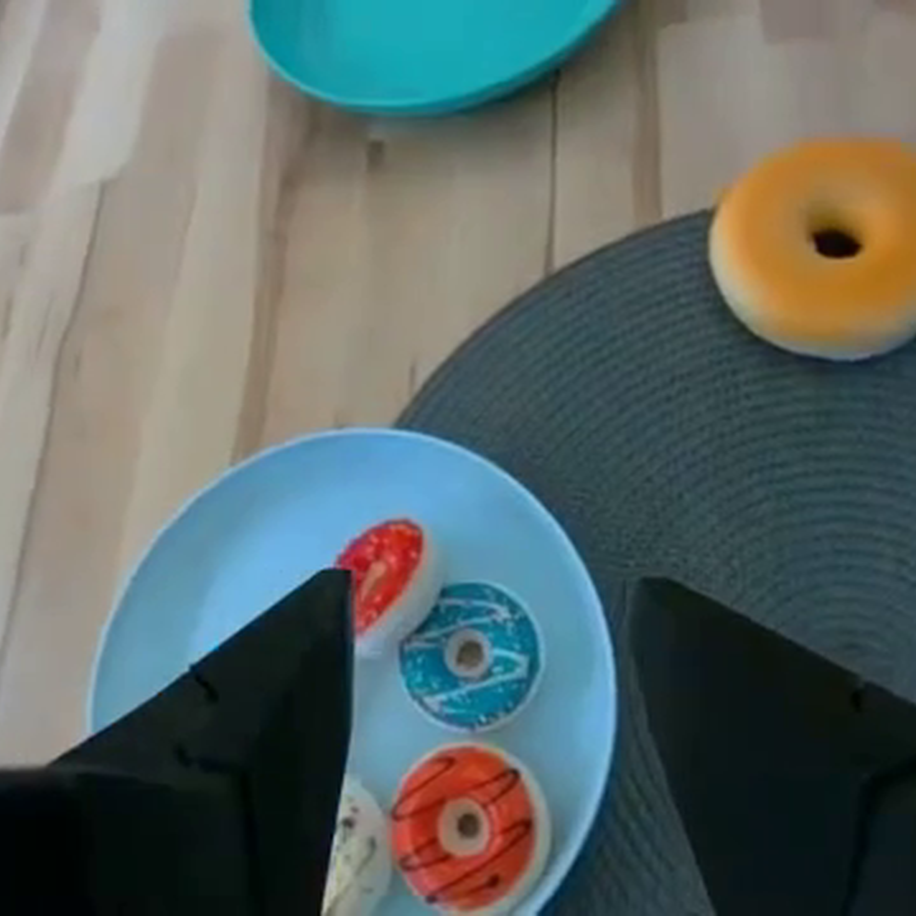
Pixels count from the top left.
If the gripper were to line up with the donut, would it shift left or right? Right.
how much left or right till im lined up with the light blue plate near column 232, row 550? Left: 8.6 centimeters.
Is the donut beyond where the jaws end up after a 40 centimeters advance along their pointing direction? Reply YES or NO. NO.
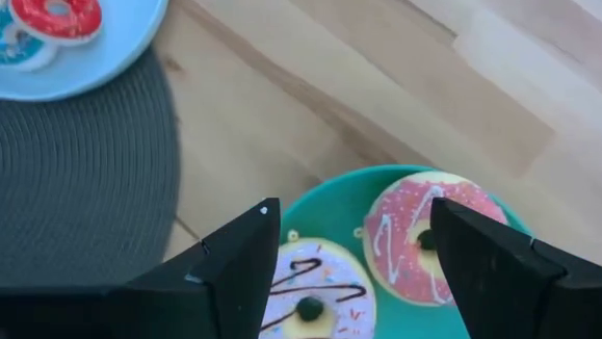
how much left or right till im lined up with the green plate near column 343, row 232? Left: 0.3 centimeters.
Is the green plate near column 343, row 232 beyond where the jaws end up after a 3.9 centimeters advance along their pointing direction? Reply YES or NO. YES.
